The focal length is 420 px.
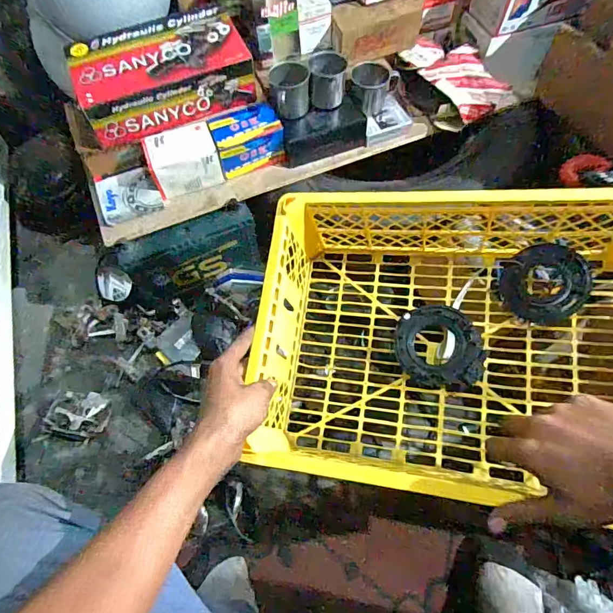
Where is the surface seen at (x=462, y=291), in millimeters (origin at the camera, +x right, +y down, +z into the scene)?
(203, -20, 554)

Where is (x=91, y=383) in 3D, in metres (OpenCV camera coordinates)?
(-0.406, 0.146, 0.781)

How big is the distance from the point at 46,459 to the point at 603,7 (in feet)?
3.739

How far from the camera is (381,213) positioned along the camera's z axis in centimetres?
52.4

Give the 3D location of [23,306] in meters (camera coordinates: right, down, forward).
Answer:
(-0.595, 0.001, 0.872)

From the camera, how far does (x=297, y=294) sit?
23.02 inches

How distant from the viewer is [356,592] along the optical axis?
2.073 feet

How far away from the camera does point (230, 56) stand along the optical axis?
648 mm

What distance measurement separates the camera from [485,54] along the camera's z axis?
76.9 cm

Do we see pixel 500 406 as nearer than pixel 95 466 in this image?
Yes

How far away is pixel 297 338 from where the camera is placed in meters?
0.582

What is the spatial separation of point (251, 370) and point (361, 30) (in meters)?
0.624

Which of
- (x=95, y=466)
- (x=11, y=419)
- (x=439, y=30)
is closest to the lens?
(x=11, y=419)

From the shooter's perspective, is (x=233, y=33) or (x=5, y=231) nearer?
(x=233, y=33)

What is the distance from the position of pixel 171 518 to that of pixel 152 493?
2.7cm

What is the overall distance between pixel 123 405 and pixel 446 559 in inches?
23.53

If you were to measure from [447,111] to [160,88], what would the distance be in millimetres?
481

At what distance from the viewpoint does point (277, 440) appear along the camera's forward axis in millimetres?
528

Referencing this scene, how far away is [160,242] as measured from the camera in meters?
0.718

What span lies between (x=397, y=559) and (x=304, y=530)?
0.152 metres

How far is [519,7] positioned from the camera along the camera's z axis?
2.330 feet

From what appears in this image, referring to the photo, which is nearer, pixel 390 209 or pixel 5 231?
pixel 390 209

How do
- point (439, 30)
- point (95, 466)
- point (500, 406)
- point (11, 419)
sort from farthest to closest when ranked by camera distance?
point (439, 30), point (95, 466), point (11, 419), point (500, 406)
